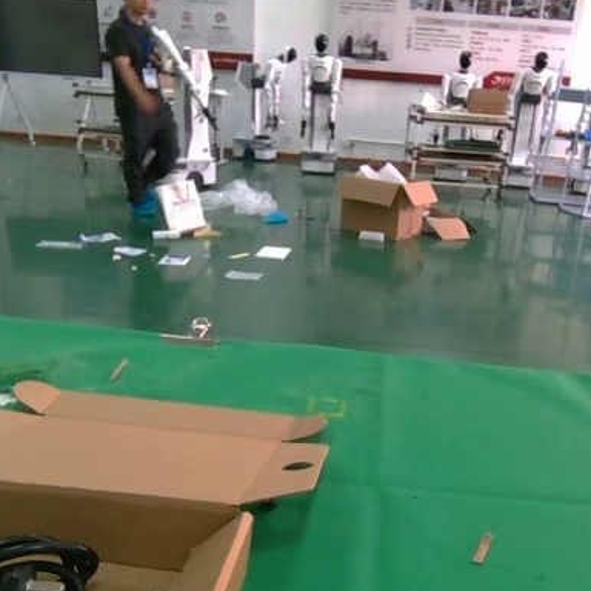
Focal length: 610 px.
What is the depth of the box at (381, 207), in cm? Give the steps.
Real span ~ 53.5 cm
Edge pixels: (342, 203), (422, 212)
Span in pixels = sqrt((422 - 342)**2 + (212 - 203)**2) = 81 px
Distance = focal length * real span / span in pixels = 610 * 53.5 / 81 = 402.9 cm
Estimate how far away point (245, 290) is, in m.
2.984
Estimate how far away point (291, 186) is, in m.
5.049
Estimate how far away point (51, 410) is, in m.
0.575
